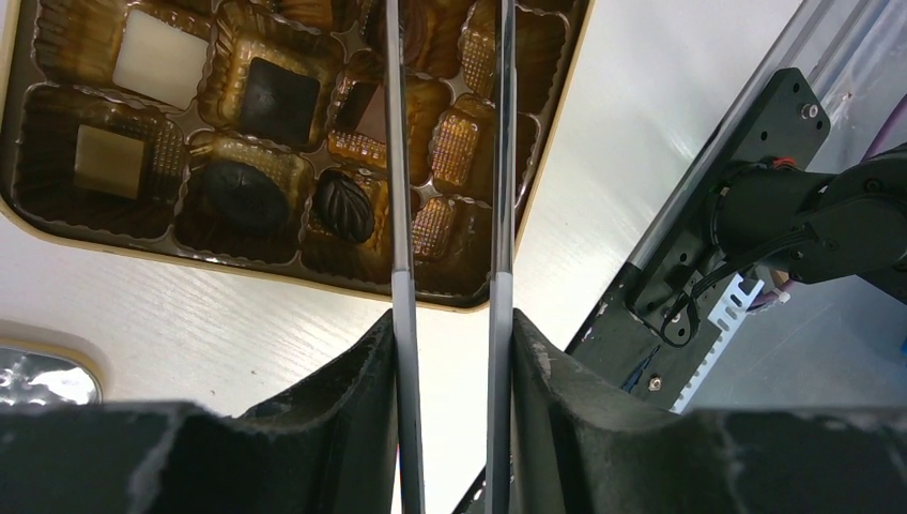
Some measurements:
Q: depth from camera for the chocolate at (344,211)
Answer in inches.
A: The camera is 8.0 in from the chocolate at (344,211).
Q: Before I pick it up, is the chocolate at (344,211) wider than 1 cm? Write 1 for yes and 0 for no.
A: 1
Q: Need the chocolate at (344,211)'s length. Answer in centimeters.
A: I make the chocolate at (344,211) about 3.3 cm.
